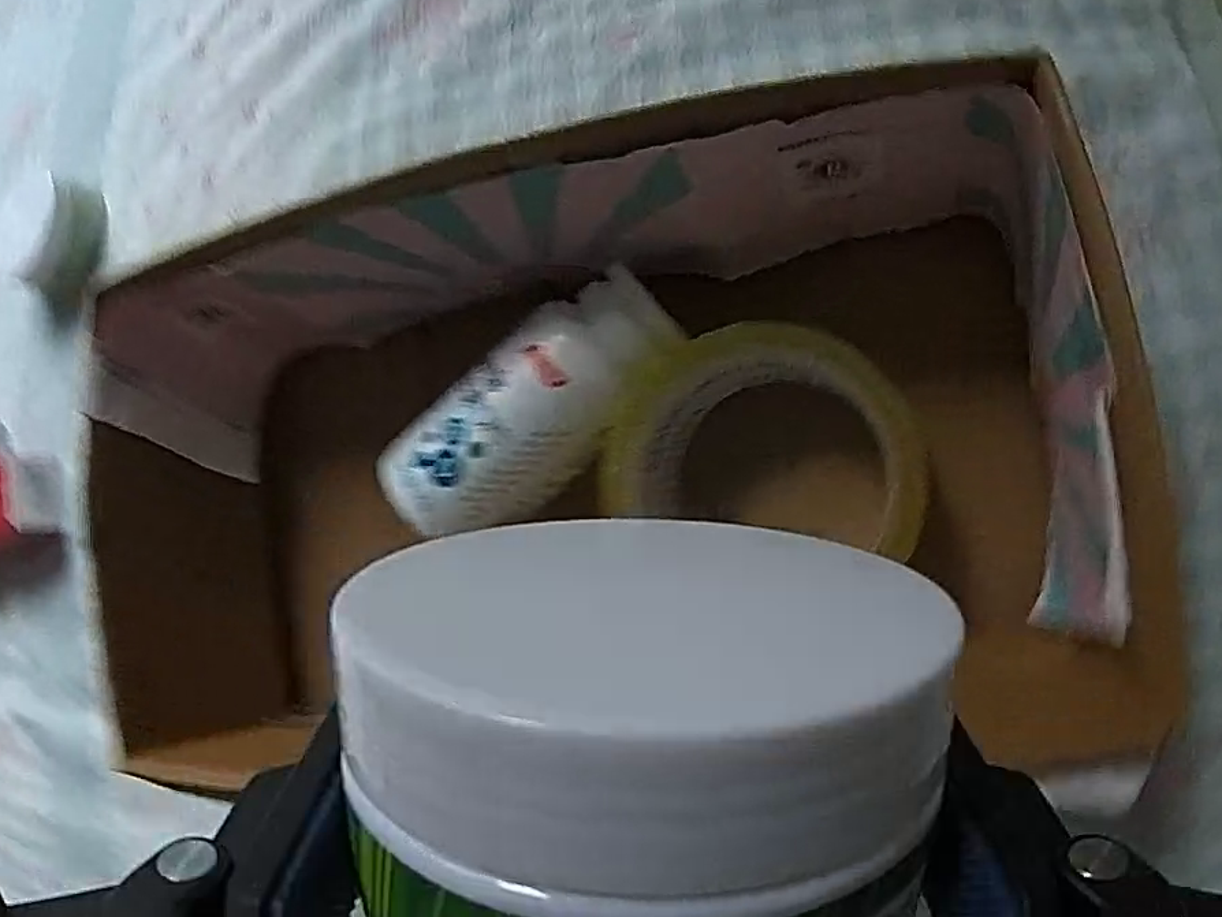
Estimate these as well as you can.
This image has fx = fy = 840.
### how long is the white bottle located at (499, 446) actually, not in the image
Report lengths in inches.
4.1 in

### Could you tell me the width of the white bottle located at (499, 446) in inches?
1.8 in

### Could you estimate how far the cardboard box located at (219, 569) is from the camera in inches?
11.6 in

### Can you measure the white bottle located at (499, 446) to the yellow tape roll located at (682, 384) in inches?
2.3 in

